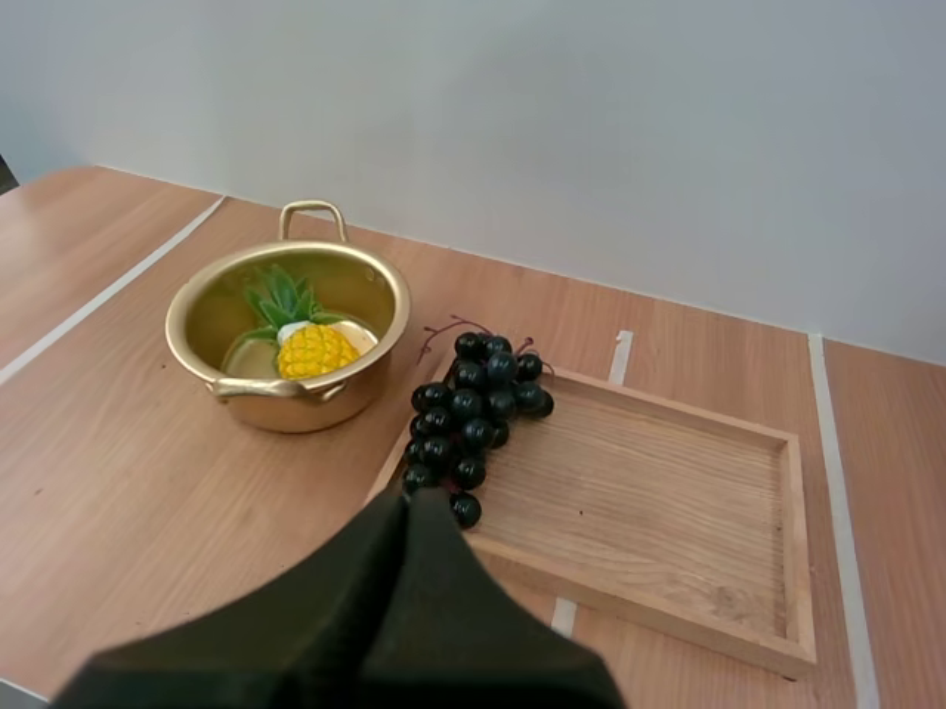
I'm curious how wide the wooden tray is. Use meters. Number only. 0.201
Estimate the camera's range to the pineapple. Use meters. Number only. 0.393
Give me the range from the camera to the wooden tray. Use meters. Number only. 0.375
